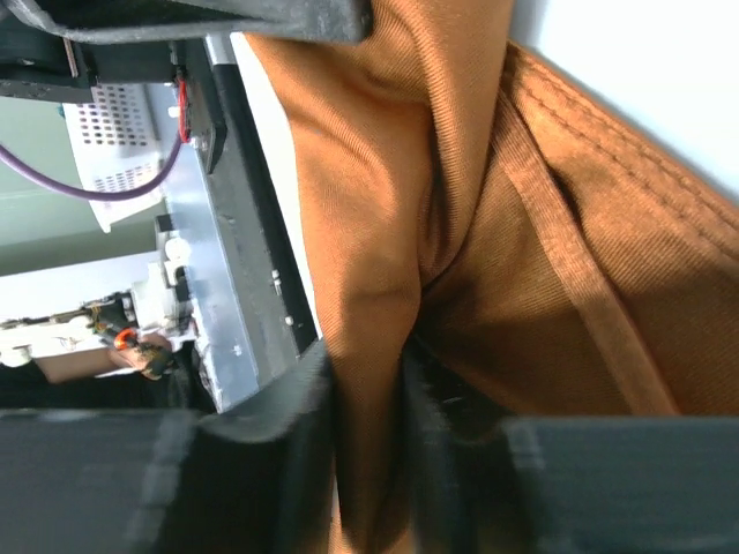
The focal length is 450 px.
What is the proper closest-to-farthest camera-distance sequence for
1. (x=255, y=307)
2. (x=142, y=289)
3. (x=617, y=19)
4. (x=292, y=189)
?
(x=617, y=19) < (x=292, y=189) < (x=255, y=307) < (x=142, y=289)

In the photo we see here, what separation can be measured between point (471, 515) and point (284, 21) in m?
0.114

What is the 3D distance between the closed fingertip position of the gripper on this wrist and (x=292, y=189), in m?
0.104

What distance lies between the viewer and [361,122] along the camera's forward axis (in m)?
0.107

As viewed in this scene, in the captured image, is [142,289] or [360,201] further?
[142,289]

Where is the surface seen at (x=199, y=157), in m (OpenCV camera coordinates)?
(-0.144, -0.096, 0.379)

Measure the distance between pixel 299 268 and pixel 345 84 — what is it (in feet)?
0.519

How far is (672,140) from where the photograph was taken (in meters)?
0.076

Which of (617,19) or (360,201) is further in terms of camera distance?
(360,201)

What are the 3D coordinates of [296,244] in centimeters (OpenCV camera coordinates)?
(-4.0, -1.6, 24.4)

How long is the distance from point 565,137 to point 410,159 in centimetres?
3.3

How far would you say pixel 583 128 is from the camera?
89mm

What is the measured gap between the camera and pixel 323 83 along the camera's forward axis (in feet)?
0.367

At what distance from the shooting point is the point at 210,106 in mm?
312

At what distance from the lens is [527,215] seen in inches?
4.09

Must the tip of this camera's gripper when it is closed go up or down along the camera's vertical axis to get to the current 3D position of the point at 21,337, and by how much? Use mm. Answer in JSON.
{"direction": "down", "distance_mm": 121}

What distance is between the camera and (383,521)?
0.357 feet

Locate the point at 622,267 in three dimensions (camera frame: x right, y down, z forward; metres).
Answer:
(0.050, -0.001, 0.088)

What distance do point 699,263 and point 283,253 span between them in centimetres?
23.1

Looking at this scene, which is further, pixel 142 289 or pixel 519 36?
pixel 142 289

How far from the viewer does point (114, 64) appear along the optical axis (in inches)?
12.71

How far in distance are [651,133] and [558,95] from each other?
21mm

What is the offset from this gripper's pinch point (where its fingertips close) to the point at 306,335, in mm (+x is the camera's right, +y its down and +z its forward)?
(-38, 21, 125)

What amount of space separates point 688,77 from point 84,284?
76.83 inches

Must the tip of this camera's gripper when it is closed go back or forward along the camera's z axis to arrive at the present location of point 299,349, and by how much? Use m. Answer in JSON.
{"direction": "forward", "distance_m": 0.127}

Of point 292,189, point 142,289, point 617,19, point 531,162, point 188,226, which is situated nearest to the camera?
point 617,19

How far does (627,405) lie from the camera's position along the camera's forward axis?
92mm
